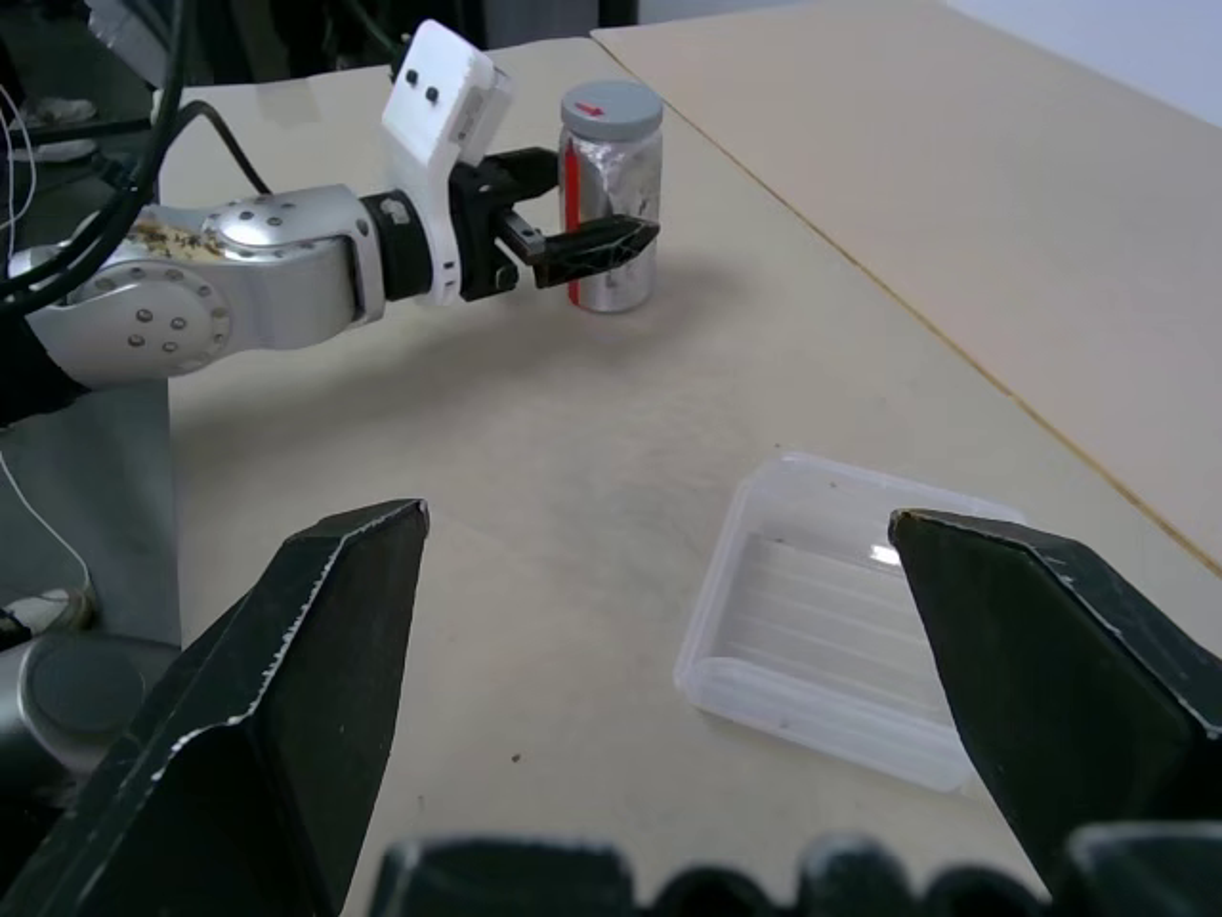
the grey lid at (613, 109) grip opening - 1.9 inches.
